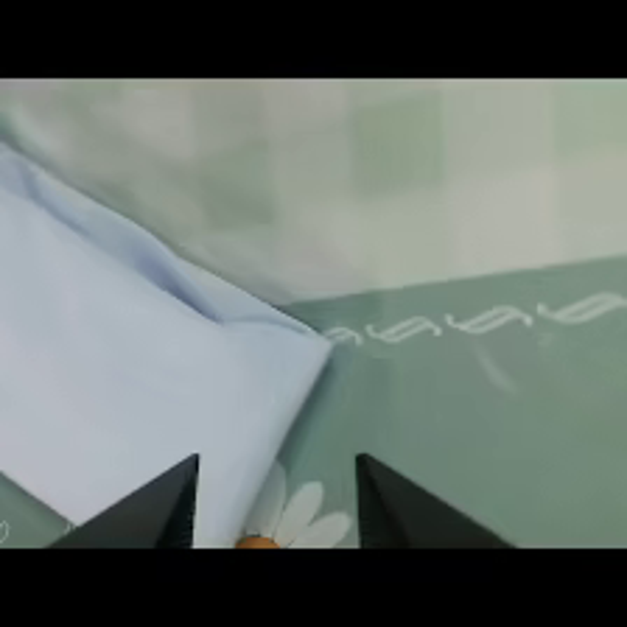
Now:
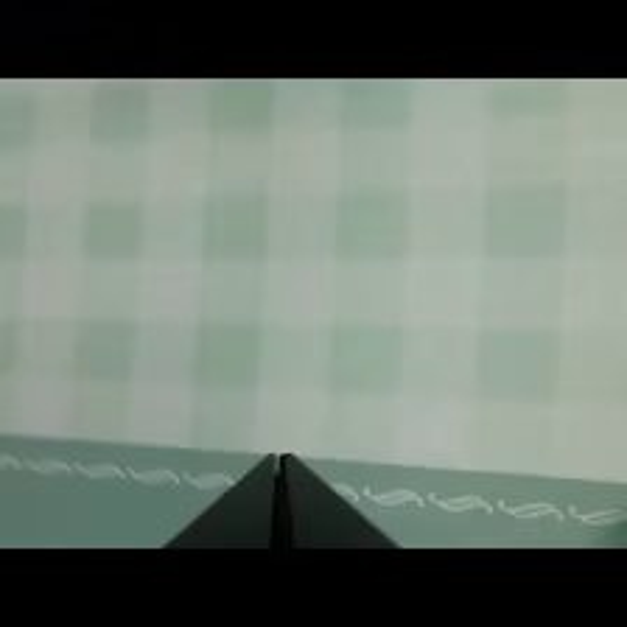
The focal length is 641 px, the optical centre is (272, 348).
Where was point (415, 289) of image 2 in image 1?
out of view
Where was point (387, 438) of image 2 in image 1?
out of view
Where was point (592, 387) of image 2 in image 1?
out of view
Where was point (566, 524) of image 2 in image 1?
out of view
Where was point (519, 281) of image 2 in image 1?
out of view
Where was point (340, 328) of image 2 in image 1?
out of view
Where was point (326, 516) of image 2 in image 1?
on the gripper
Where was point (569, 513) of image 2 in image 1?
out of view
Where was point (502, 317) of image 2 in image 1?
out of view
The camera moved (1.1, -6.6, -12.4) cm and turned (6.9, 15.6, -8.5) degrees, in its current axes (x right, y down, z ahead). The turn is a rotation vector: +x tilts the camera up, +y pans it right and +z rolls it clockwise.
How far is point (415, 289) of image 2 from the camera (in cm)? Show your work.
Match in image 1: out of view, so can't triangulate
Depth ≈ 36.0 cm
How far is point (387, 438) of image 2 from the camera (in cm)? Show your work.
Match in image 1: out of view, so can't triangulate
Depth ≈ 36.2 cm
